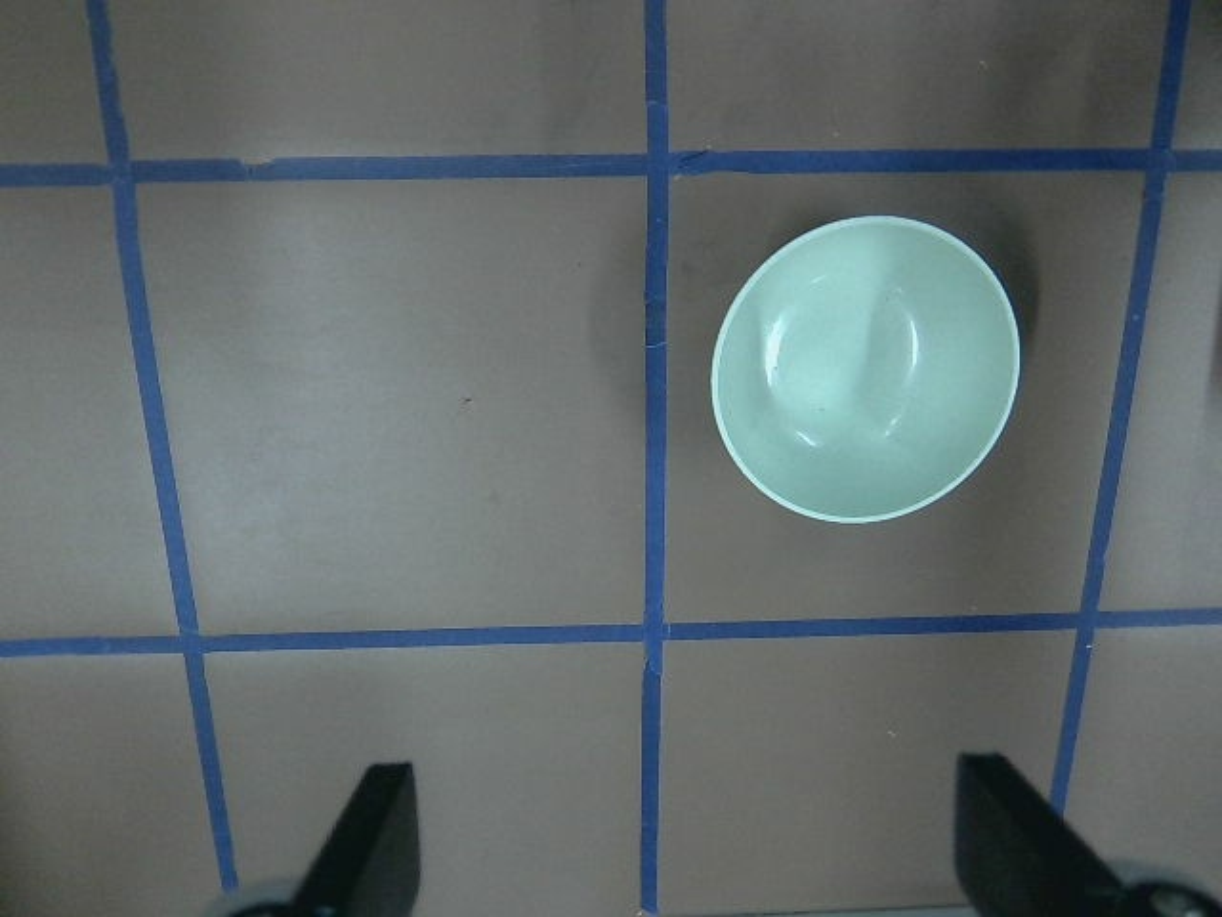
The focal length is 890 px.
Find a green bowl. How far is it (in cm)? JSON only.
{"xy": [867, 352], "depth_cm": 43.5}
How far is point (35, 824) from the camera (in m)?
0.504
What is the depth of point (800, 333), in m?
0.432
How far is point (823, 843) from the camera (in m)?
0.526
